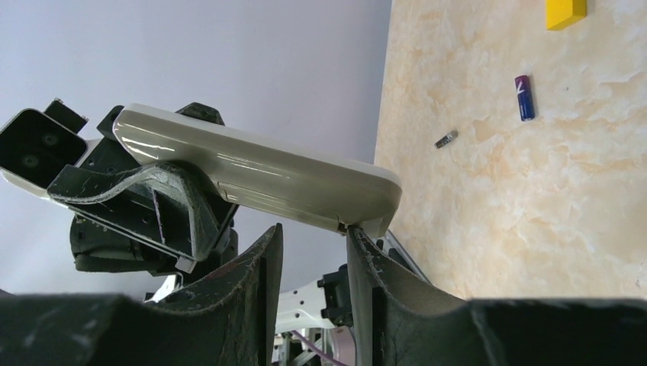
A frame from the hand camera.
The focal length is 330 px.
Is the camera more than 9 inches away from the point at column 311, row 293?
yes

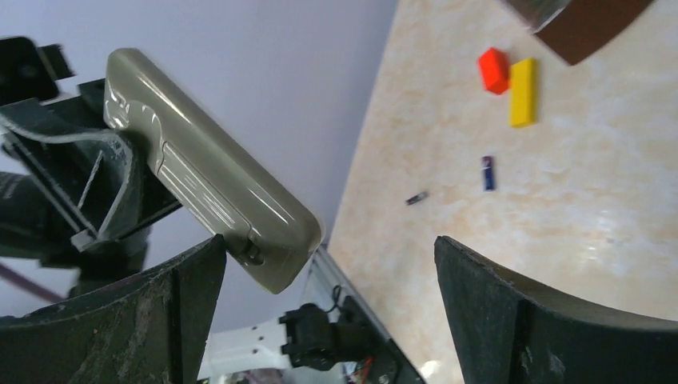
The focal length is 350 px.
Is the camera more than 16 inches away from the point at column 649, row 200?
no

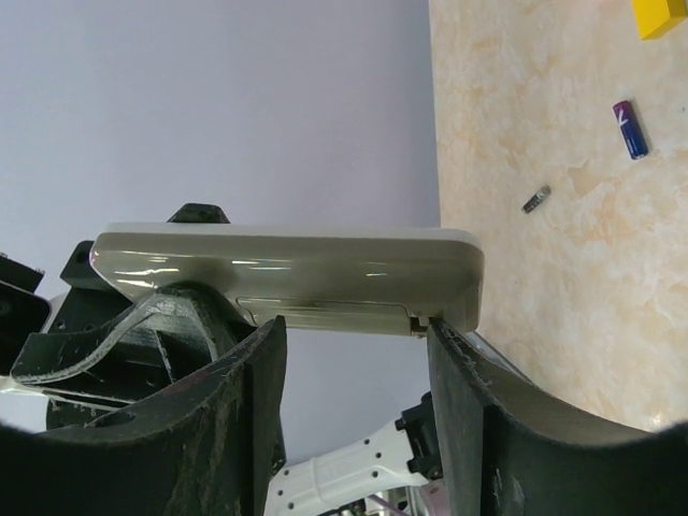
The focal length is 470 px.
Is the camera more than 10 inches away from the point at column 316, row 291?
no

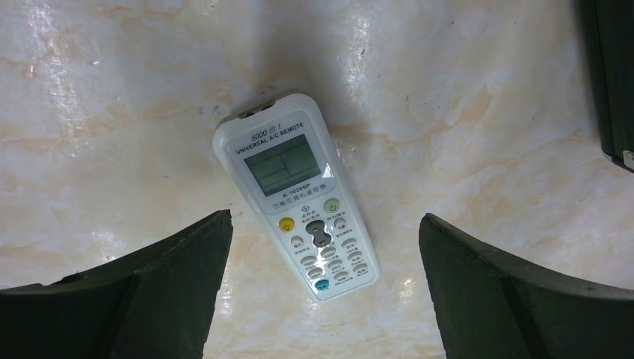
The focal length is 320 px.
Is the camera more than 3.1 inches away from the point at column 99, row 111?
yes

